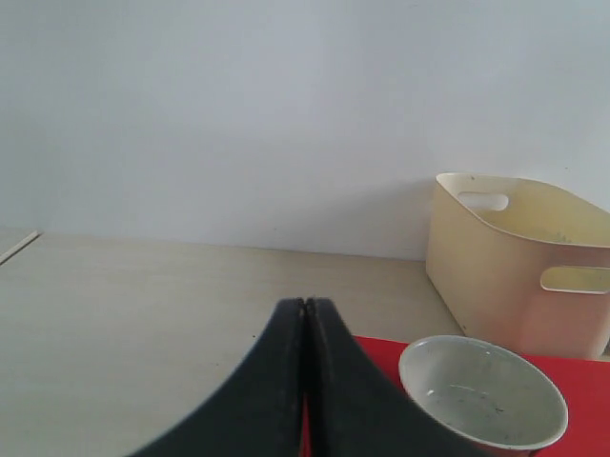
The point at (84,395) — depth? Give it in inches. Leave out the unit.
16.2
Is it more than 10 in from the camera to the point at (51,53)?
Yep.
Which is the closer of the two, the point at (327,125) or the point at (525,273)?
point at (525,273)
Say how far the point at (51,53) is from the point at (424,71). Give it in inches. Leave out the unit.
19.1
